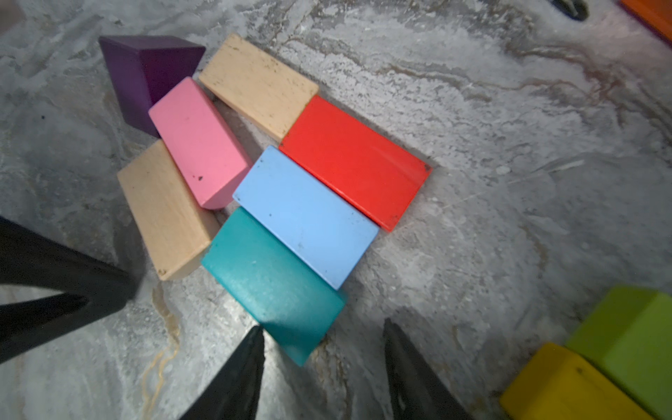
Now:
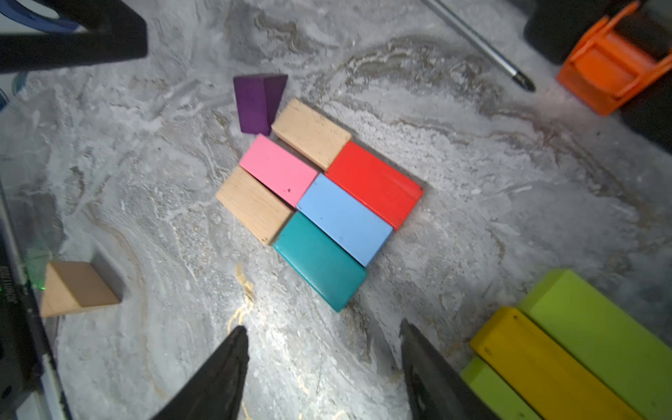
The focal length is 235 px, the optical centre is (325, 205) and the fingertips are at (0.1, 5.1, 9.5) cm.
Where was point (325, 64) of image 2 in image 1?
out of view
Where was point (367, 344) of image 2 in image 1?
[347, 403]
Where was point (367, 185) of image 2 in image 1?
[343, 163]
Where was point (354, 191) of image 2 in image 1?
[323, 174]
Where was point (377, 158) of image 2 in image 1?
[359, 123]
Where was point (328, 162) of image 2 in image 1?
[283, 129]
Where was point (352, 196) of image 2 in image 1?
[321, 181]
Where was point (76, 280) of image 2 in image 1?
out of view
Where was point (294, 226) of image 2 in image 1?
[231, 231]
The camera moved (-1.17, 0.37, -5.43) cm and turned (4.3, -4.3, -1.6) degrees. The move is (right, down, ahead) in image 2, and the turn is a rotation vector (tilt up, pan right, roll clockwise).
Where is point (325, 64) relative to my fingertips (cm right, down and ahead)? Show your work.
Same point in image 1: out of view, so can't triangulate
Depth ≈ 20.3 cm
Right of the camera ≈ 0.0 cm
Down from the camera ≈ -11.3 cm
From the fingertips = (right, down, depth) - fingertips = (0.0, -11.3, 20.3) - (0.1, 5.1, 9.5) = (-0.1, -16.4, 10.8) cm
Between the fingers? no
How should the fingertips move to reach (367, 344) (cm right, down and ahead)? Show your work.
Same point in image 1: (347, 403)
Lens distortion: small
Corrected for the turn = (347, 403) rotated by (-4.3, 4.3, 1.6) degrees = (361, 438)
Parallax in y = 438 - 344 = 94 px
Pixels from centre = 438 - 205 = 233 px
Depth = (focal length · move down - pixels from centre · move ahead) / parallax = (235 · 0.37 - 233 · (-5.43)) / 94 = (86.95 - (-1265.19)) / 94 = 1352.14 / 94 = 14.4 cm
Right of the camera ≈ 2.6 cm
Down from the camera ≈ 7.9 cm
From the fingertips = (right, down, depth) - fingertips = (2.6, 7.9, 14.4) - (0.1, 5.1, 9.5) = (2.5, 2.8, 4.9) cm
Between the fingers? no
